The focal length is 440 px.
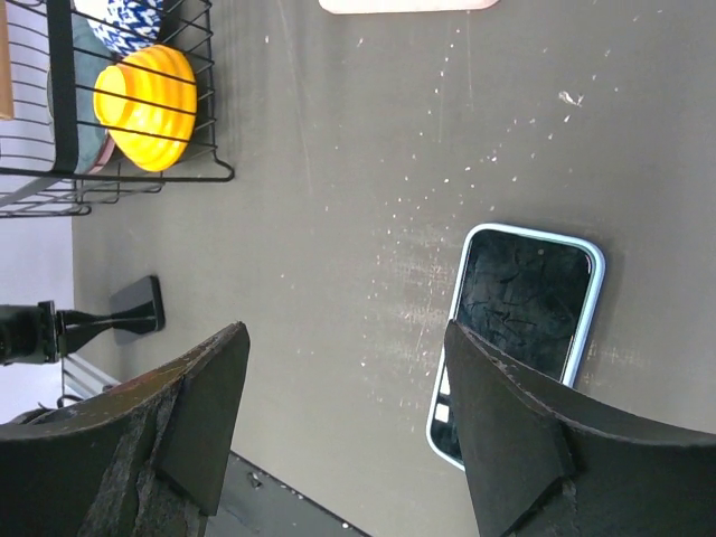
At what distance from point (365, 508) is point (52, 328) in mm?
446

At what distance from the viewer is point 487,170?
26.3 cm

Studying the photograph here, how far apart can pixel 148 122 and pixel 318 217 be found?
0.196 metres

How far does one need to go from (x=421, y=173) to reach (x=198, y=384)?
22.8 cm

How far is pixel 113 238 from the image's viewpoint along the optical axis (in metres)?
0.623

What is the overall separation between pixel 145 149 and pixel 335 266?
0.234m

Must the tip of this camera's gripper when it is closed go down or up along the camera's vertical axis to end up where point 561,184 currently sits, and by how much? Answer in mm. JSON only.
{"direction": "up", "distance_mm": 68}

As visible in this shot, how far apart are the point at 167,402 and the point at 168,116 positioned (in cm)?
39.2

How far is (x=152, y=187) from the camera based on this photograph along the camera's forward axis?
53.4 centimetres

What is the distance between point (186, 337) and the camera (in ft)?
1.654

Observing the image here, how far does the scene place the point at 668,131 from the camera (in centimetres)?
20.4

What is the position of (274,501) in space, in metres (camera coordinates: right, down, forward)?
(-0.078, 0.215, 0.408)

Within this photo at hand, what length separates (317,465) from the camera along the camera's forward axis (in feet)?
1.220

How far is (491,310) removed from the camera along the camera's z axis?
0.828ft

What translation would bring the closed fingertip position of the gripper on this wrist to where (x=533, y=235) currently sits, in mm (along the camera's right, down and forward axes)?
(98, -40, 86)

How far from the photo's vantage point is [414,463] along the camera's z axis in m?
0.307

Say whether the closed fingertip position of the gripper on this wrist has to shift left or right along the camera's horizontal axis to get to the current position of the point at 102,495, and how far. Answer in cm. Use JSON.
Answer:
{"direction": "left", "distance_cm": 3.3}

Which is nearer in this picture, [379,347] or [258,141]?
[379,347]

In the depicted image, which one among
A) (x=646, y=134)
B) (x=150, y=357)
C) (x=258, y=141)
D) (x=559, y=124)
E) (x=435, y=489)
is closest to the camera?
(x=646, y=134)

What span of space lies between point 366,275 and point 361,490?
168mm

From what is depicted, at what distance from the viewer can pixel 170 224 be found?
20.24 inches

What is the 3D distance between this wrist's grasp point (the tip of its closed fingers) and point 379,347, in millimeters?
178

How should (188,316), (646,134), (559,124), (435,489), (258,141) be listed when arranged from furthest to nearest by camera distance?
1. (188,316)
2. (258,141)
3. (435,489)
4. (559,124)
5. (646,134)

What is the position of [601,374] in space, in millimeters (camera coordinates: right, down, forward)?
(128, 53, 228)

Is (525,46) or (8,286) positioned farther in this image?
(8,286)

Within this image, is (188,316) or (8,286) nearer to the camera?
(188,316)

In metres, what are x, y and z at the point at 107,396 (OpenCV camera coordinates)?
(-0.049, 0.024, 0.085)
